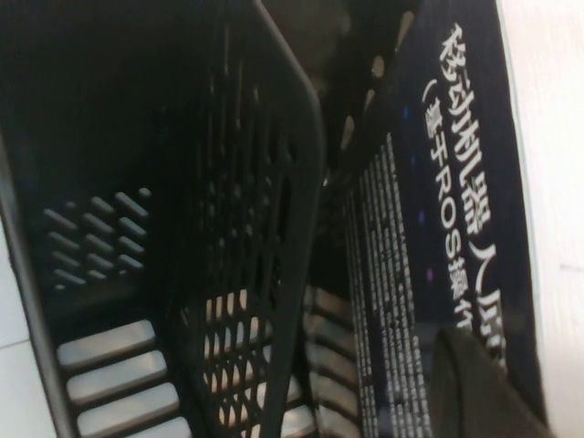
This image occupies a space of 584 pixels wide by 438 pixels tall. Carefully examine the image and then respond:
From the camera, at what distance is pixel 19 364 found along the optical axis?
1.284 feet

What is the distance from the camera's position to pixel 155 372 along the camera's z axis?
1.240 feet

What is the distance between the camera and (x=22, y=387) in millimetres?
383
